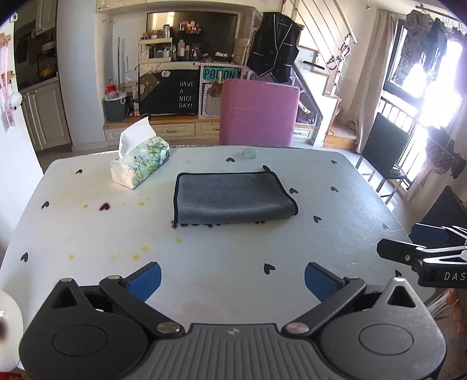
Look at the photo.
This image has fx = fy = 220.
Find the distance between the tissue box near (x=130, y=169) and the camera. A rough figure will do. about 498 mm
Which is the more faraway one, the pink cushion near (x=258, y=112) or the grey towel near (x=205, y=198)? the pink cushion
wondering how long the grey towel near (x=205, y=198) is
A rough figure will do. about 291 mm
